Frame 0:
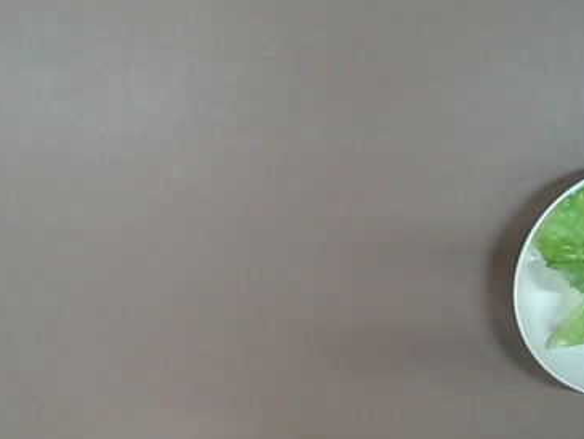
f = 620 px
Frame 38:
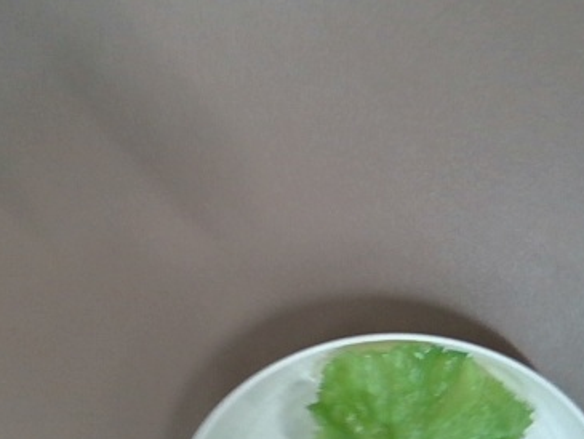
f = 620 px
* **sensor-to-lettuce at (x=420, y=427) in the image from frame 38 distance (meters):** 0.301
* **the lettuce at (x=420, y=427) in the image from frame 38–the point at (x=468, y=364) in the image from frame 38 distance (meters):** 0.039
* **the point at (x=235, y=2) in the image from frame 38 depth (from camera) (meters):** 0.291
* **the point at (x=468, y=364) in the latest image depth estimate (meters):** 0.296
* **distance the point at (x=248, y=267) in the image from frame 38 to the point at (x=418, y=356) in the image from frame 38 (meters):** 0.094
